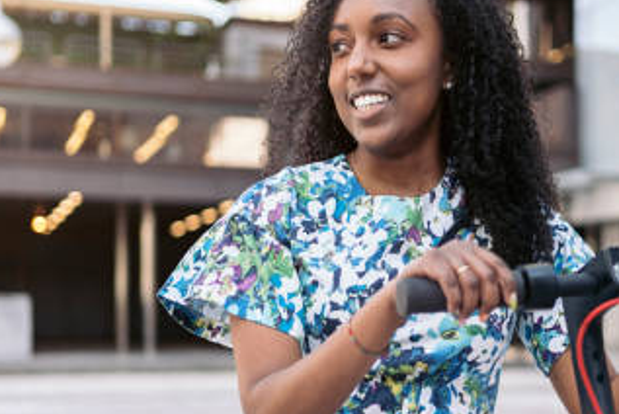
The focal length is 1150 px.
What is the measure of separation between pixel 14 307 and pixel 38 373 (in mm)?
2360

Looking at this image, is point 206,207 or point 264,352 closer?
point 264,352

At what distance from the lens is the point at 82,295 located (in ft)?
130

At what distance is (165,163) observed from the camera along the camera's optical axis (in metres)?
28.6

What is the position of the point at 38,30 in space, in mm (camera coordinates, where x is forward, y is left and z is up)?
(31793, 7229, 4716)

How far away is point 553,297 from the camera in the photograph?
4.06ft

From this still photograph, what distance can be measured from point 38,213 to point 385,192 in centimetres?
3251

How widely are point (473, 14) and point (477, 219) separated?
326 millimetres

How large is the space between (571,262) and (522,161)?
19 cm

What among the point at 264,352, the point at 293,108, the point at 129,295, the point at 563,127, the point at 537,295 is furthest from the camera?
the point at 129,295

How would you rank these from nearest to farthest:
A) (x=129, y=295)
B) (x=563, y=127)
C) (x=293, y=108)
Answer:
(x=293, y=108) < (x=563, y=127) < (x=129, y=295)

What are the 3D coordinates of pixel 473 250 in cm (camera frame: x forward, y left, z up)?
(129, -18, -5)

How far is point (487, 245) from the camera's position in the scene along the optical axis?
5.81 feet

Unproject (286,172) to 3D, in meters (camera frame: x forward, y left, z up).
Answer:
(1.79, 0.04, 0.05)

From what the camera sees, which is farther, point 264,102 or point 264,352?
point 264,102

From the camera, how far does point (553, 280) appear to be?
1.24 m

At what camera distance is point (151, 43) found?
30.6 meters

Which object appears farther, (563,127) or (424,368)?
(563,127)

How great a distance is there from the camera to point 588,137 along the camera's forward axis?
2885 cm

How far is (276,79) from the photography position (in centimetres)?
213

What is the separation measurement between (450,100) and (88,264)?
3857 centimetres

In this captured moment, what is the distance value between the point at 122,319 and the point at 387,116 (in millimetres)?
27706

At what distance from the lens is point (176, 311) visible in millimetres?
1777
